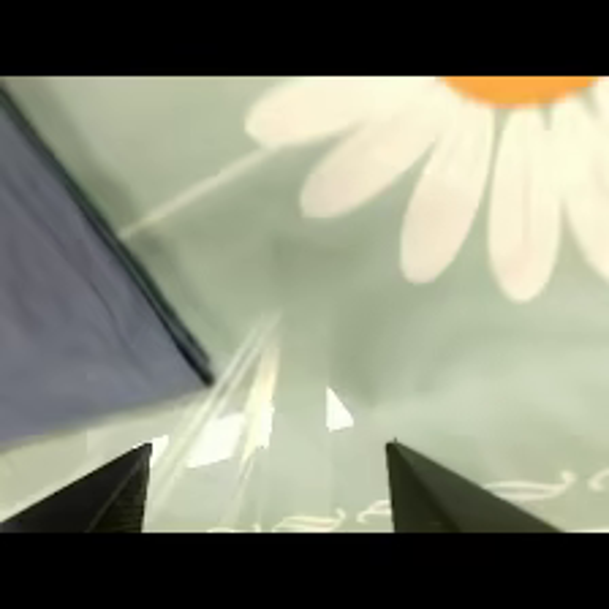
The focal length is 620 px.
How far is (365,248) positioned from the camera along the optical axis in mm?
178

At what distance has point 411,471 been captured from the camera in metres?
0.171

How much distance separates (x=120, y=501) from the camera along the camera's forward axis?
16.1 centimetres

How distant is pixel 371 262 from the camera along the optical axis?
180 mm

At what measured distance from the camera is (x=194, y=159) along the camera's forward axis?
6.95 inches

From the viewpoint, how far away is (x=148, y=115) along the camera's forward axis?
172mm

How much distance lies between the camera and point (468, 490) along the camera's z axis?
0.155 metres

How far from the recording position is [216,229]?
19.0cm

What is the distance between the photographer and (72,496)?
149 mm
